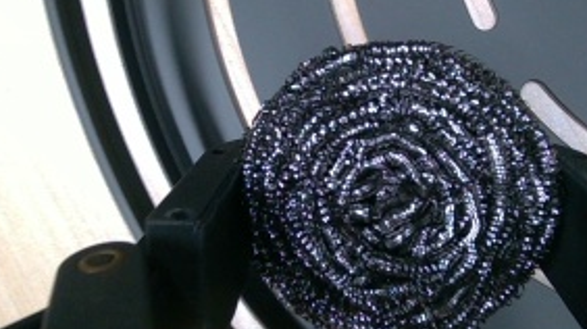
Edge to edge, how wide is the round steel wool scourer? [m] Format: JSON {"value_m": 0.052}
